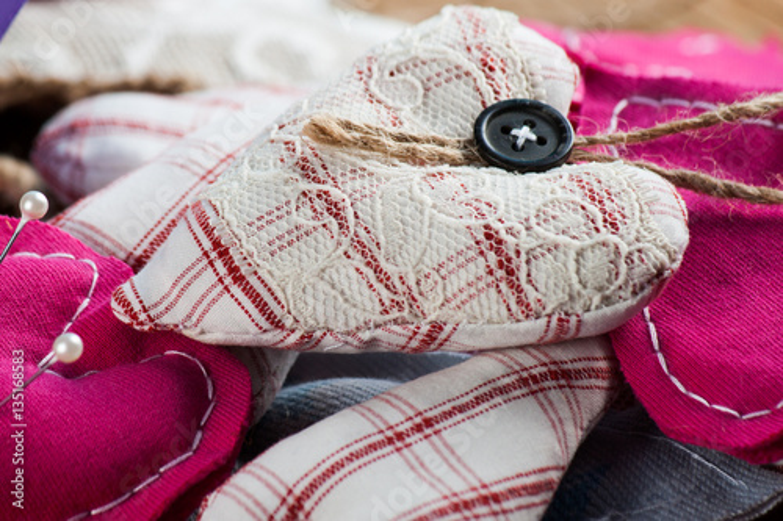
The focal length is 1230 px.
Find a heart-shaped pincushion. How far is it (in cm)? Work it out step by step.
Location: (414, 219)
Opposite edges: (118, 290), (663, 182)
Apparent size = √((663 - 118)² + (290 - 182)²) = 556 px
Real size ≈ 8.1 cm
Distance = focal length × real size / apparent size = 1230 × 8.1 / 556 = 17.9 cm
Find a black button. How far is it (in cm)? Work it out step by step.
Location: (523, 136)
Opposite edges: (473, 130), (572, 141)
Apparent size = √((572 - 473)² + (141 - 130)²) = 100 px
Real size ≈ 1.5 cm
Distance = focal length × real size / apparent size = 1230 × 1.5 / 100 = 18.4 cm
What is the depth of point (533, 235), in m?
0.176
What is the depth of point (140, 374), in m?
0.184
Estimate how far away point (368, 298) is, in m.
0.178
